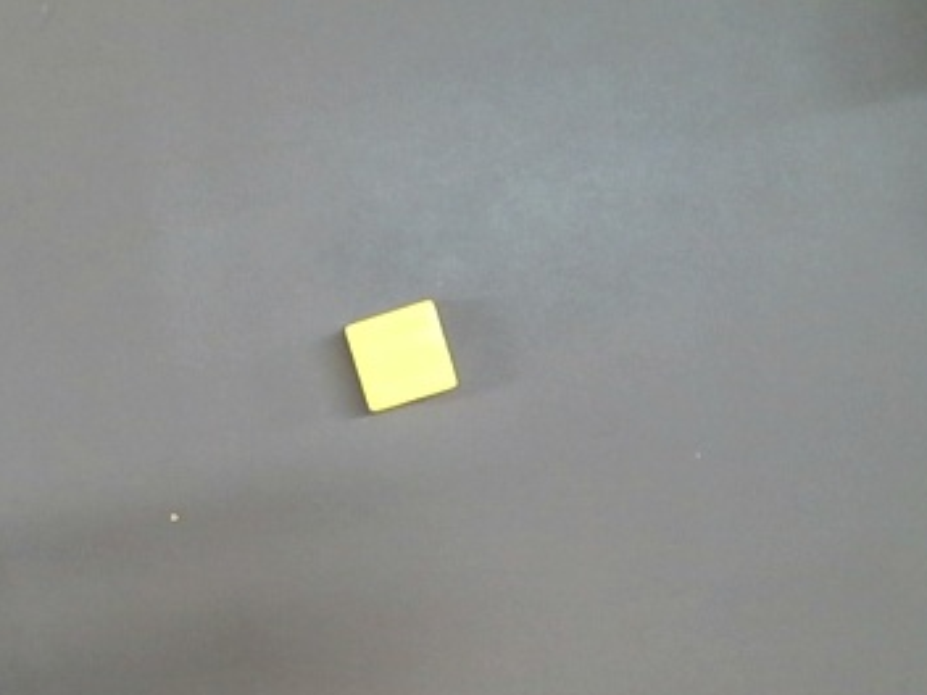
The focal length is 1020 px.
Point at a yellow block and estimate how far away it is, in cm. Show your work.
Position in the image: (401, 354)
Opposite edges: (354, 372), (449, 341)
Span in the image = sqrt((449 - 354)^2 + (372 - 341)^2) = 100 px
Actual span: about 5.4 cm
Depth = focal length * actual span / span in the image = 1020 * 5.4 / 100 = 55.1 cm
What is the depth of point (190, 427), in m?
0.60
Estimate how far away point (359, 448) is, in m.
0.60
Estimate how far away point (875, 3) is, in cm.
55.5
